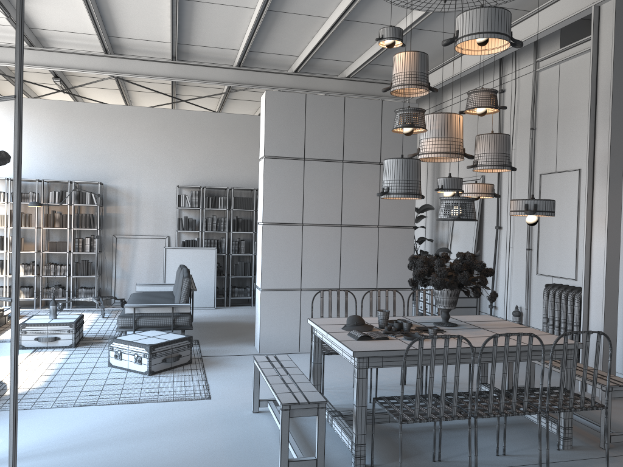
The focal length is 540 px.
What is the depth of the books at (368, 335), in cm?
398.3
